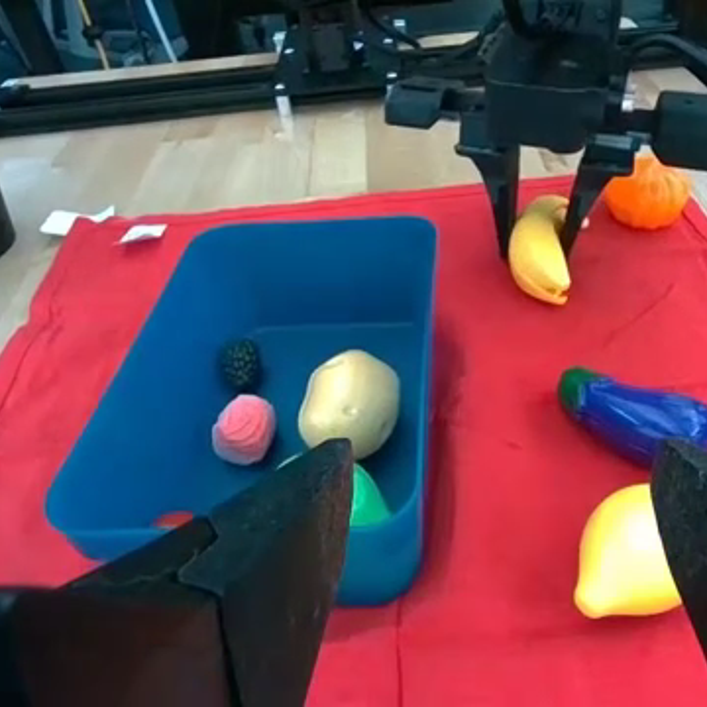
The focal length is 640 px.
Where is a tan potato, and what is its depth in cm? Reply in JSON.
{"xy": [350, 409], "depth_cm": 27.4}
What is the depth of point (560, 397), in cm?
30.2
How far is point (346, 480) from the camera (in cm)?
9.9
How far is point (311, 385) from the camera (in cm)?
29.0
